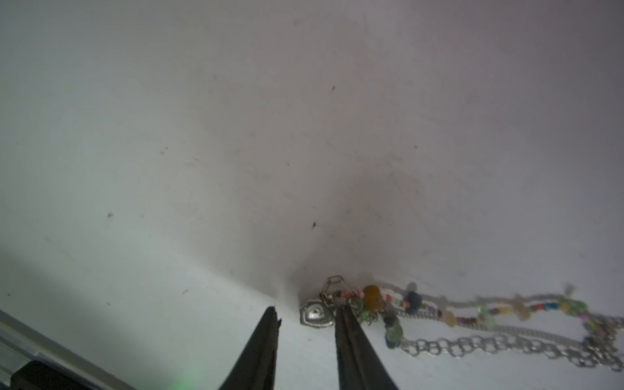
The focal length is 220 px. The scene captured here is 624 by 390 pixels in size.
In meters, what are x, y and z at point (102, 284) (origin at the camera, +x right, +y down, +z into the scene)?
(-0.115, 0.048, 0.122)

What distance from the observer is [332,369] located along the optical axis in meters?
0.112

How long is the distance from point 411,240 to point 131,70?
131 millimetres

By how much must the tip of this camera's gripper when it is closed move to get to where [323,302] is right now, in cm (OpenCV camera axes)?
(0.7, -0.2, 0.7)

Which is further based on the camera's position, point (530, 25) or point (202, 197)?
point (202, 197)

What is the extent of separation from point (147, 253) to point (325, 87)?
11.4cm

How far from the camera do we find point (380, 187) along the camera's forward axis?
0.281ft

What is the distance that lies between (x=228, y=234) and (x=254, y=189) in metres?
0.025

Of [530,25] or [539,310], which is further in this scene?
[539,310]

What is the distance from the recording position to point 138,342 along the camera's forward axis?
130 millimetres

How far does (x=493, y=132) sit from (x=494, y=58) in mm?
22

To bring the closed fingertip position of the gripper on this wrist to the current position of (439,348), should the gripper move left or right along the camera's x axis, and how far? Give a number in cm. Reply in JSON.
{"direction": "right", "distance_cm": 6.0}

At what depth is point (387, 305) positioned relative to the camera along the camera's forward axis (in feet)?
0.321

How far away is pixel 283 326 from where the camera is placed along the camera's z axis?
0.362 feet

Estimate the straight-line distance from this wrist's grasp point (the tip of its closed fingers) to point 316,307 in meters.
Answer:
0.008

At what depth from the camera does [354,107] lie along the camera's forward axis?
0.263ft

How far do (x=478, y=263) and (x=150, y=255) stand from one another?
0.492ft

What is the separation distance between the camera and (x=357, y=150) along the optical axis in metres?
0.084

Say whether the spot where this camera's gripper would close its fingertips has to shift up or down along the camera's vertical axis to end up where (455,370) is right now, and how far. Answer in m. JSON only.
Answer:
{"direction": "down", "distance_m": 0.027}

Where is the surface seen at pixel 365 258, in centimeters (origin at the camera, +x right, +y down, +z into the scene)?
(2.5, 2.7, 9.4)

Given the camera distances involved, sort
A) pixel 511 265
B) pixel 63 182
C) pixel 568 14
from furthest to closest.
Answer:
pixel 63 182 → pixel 511 265 → pixel 568 14

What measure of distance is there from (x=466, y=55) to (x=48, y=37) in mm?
161

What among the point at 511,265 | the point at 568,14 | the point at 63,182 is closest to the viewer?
the point at 568,14

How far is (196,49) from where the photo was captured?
3.28 inches

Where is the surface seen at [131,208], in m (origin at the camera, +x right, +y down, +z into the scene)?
(-0.085, 0.008, 0.106)

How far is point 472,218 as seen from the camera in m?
0.083

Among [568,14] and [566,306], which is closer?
[568,14]
